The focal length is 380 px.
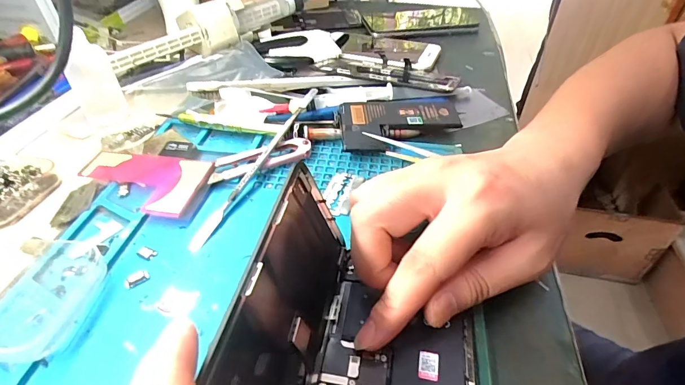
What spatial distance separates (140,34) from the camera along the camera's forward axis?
0.486 meters

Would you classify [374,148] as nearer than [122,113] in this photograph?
Yes

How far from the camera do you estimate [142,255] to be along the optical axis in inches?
8.89

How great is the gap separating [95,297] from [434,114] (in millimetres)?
266

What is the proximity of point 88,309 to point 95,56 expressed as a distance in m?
0.224

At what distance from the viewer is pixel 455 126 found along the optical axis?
31.3cm

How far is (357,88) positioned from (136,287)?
0.243 meters

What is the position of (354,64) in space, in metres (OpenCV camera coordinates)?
(0.013, -0.139, 0.420)

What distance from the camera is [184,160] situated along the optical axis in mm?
280

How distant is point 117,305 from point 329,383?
0.121m

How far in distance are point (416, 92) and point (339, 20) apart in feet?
0.724

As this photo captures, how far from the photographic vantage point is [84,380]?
17.6cm

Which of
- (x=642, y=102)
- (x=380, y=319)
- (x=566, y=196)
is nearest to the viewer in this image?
(x=380, y=319)

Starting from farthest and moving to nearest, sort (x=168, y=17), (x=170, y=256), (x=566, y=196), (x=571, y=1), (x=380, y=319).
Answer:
1. (x=571, y=1)
2. (x=168, y=17)
3. (x=170, y=256)
4. (x=566, y=196)
5. (x=380, y=319)

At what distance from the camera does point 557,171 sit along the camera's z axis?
0.203m

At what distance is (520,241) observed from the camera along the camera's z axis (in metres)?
0.182

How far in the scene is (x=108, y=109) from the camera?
344 millimetres

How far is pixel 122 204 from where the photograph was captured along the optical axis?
0.843ft

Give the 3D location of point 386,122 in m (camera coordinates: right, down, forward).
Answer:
(0.035, -0.056, 0.307)

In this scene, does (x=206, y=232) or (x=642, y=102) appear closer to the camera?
(x=206, y=232)

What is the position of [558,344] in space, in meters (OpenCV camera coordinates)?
(0.105, 0.074, 0.188)

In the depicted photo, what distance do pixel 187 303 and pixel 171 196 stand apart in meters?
0.082

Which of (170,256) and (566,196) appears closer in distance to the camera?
(566,196)
